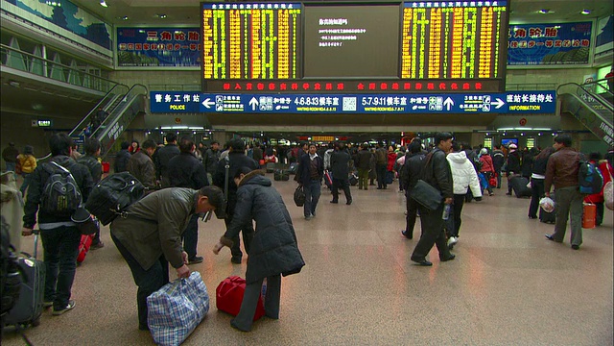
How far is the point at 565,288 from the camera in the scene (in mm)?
4141

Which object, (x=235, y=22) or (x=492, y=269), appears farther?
(x=235, y=22)

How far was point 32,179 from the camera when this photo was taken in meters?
3.37

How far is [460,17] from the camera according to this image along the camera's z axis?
14.1 m

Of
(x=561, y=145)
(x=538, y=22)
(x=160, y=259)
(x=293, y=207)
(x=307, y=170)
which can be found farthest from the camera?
(x=538, y=22)

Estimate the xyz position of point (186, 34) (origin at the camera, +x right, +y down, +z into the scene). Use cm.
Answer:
(-672, -774, 2161)

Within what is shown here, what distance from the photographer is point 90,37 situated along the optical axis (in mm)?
19812

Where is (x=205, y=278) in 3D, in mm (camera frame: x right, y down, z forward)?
(-1149, 1192, 4395)

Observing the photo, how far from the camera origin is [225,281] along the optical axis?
3.62m

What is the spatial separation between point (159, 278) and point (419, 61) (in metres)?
13.6

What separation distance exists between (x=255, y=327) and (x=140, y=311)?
3.08ft

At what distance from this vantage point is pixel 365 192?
498 inches

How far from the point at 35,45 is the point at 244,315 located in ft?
62.7

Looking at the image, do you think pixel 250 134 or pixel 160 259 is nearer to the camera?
pixel 160 259

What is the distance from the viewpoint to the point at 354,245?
231 inches

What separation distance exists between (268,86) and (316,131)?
340 centimetres

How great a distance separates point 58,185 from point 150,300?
4.48ft

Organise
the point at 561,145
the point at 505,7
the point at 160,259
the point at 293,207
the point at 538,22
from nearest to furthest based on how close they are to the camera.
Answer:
the point at 160,259 < the point at 561,145 < the point at 293,207 < the point at 505,7 < the point at 538,22

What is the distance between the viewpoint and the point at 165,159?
545 cm

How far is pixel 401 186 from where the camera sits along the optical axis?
12.5 metres

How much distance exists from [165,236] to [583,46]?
2371 cm

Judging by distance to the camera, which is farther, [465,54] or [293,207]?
[465,54]

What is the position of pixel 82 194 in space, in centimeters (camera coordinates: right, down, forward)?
(-222, 21, 384)
